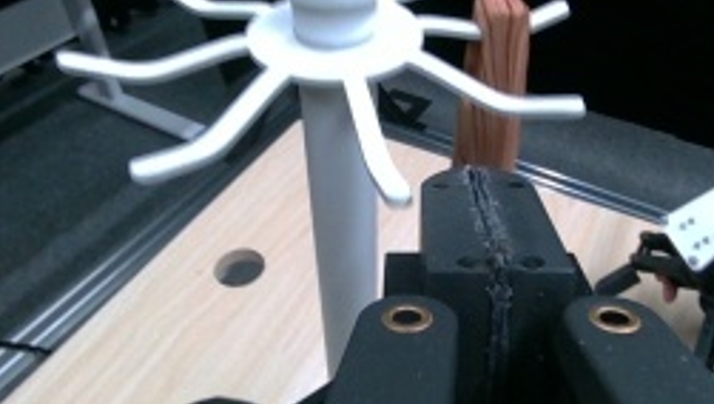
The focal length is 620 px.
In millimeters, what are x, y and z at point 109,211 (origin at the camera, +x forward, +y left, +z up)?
(1668, 634, -24)

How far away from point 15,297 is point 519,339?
1623mm

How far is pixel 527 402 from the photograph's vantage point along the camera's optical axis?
0.081 meters

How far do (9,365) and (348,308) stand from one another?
4.556ft

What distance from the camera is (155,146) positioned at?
1848 millimetres

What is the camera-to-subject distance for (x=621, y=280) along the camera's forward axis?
20.88 inches

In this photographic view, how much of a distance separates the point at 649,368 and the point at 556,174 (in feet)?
5.166

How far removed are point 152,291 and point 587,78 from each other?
1294mm

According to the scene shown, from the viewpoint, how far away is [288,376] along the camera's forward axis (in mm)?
544

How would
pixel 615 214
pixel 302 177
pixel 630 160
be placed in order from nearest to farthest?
pixel 615 214 → pixel 302 177 → pixel 630 160

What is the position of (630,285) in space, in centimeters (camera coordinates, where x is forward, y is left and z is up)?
(53.1, -24.3, -7.5)

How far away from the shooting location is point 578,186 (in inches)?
59.26

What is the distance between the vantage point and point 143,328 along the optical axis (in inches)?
23.14

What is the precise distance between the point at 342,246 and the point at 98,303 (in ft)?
4.624

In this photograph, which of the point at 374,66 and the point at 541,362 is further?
the point at 374,66

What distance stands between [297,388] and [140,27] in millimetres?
2128

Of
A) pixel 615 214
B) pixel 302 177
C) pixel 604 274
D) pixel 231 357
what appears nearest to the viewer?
pixel 231 357

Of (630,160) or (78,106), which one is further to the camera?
(78,106)

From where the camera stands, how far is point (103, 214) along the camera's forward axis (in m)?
1.658

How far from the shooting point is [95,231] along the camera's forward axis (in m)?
1.616

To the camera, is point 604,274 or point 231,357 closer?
point 231,357

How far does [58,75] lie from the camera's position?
2137mm

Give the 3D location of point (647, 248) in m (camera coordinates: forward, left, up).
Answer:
(0.520, -0.254, -0.041)
